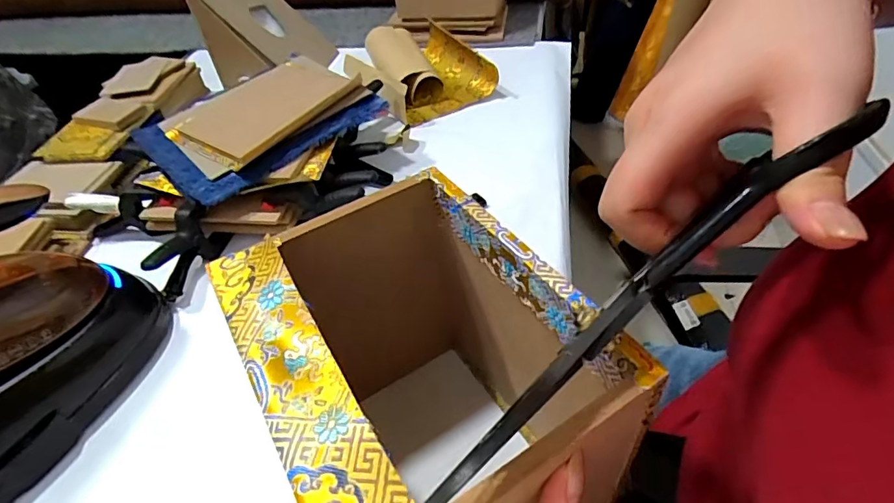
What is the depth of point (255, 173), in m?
0.572
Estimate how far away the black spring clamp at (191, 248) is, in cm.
49.7
